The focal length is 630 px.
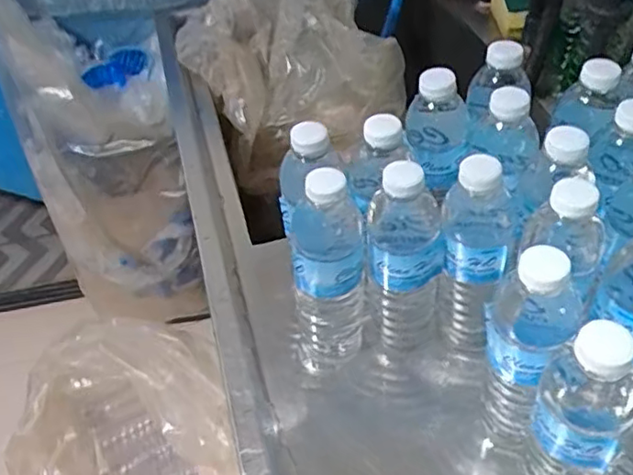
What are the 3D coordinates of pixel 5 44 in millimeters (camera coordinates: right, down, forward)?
(-648, -402, 1305)

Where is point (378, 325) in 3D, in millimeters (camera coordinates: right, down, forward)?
(60, 86, 606)

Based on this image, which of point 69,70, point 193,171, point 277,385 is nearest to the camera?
point 277,385

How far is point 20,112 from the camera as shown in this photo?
139.1 centimetres

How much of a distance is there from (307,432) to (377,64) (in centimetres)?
56.3

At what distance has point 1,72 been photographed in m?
1.36

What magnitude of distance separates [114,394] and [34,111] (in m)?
0.63

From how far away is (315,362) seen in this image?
603mm

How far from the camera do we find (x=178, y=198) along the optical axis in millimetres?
1323

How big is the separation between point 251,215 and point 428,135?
53.2 cm

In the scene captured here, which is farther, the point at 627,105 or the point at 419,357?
the point at 419,357

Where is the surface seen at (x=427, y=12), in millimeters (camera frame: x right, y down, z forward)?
(179, -365, 1017)

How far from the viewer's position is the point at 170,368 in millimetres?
902

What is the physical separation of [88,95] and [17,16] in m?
0.24

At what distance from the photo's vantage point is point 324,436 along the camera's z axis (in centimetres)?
55.5

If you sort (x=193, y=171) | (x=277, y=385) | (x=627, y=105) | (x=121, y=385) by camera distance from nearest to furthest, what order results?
(x=627, y=105), (x=277, y=385), (x=193, y=171), (x=121, y=385)

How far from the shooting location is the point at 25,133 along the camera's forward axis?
137.9 centimetres

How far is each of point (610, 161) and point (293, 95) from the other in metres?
0.50

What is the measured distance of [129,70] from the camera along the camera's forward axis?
145.8 cm

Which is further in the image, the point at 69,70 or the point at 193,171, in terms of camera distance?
the point at 69,70

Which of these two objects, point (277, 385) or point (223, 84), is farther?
point (223, 84)

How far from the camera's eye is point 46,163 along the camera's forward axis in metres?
1.38

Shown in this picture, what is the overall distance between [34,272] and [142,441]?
1.18 metres
